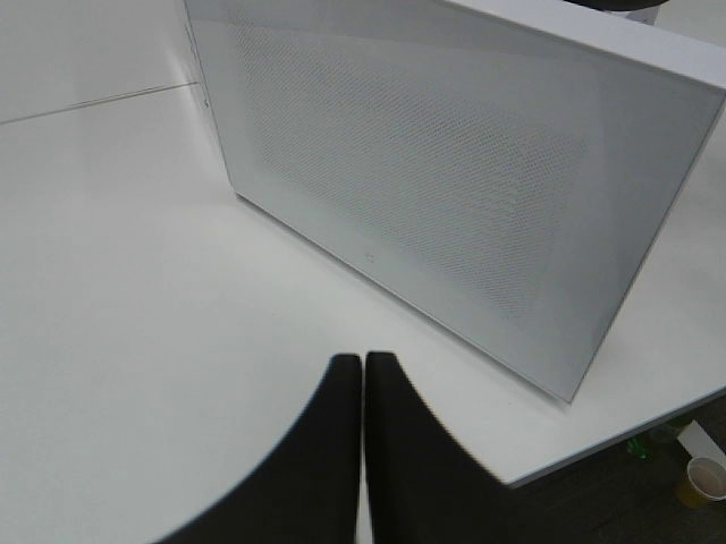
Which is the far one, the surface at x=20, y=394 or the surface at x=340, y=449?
the surface at x=20, y=394
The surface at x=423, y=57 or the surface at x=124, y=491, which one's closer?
the surface at x=423, y=57
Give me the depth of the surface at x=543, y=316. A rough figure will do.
33 cm
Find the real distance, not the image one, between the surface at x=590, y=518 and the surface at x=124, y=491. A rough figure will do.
90 cm
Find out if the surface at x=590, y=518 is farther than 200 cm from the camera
no
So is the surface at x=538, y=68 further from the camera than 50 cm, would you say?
no
